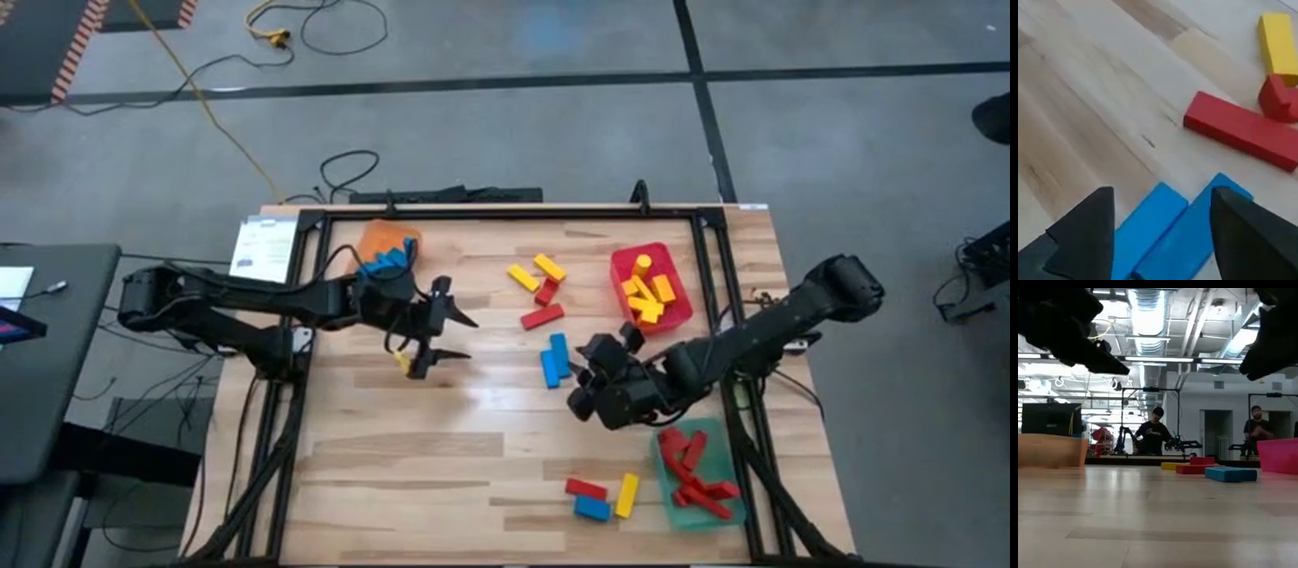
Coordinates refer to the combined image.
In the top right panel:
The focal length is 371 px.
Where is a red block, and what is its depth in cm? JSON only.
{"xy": [1245, 130], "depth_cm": 27.5}
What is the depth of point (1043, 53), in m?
0.34
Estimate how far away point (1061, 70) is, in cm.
33.0
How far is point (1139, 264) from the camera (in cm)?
22.6
